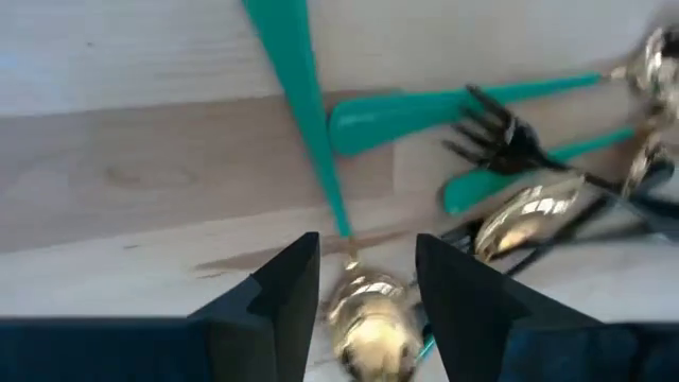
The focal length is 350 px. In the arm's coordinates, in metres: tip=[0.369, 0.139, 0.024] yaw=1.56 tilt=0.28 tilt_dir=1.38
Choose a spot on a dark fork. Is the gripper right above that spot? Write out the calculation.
Dark fork: pixel (500, 133)
Spot straight below the gripper: (345, 208)
Error right in the picture ≈ 0.065 m
Error up in the picture ≈ 0.026 m
Picture right, in the arm's axes = (cos(yaw), sin(yaw)) = (cos(1.56), sin(1.56)) = (0.011, 1.000)
Picture up, in the arm's axes = (-sin(yaw), cos(yaw)) = (-1.000, 0.011)
Move = error right · picture right + error up · picture up = 0.065 · (0.011, 1.000) + 0.026 · (-1.000, 0.011) = (-0.025, 0.065) m
New position = tip + move = (0.369, 0.139) + (-0.025, 0.065) = (0.344, 0.204) m
Length of the move = √((-0.025)² + 0.065²) = 0.070 m
Lined up (within 0.02 m)? 0.070 ≥ 0.02, so no
